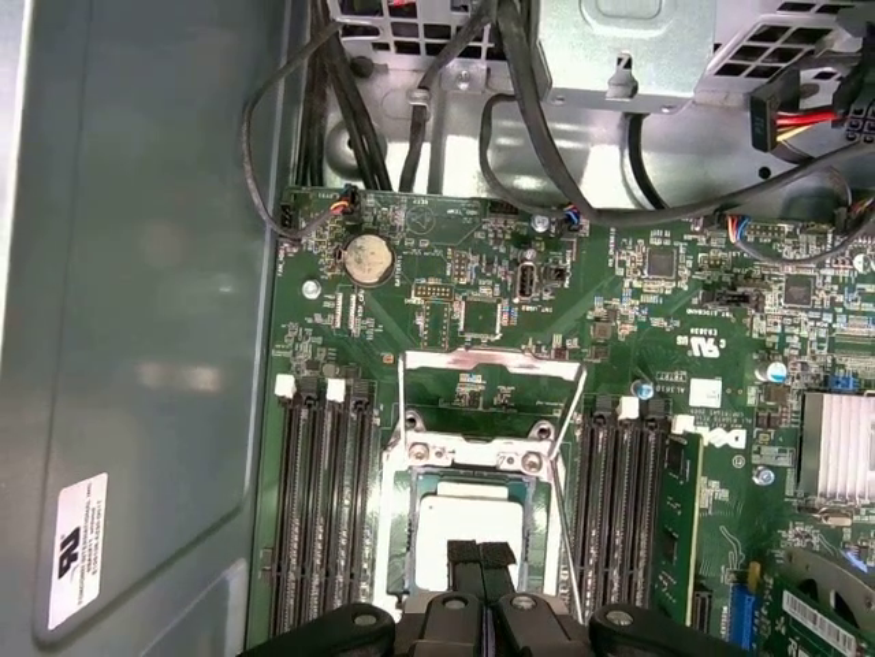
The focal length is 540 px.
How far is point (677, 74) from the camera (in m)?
0.15
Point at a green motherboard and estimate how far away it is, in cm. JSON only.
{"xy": [688, 505], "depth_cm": 19.7}
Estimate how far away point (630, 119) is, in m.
0.23
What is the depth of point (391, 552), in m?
0.23
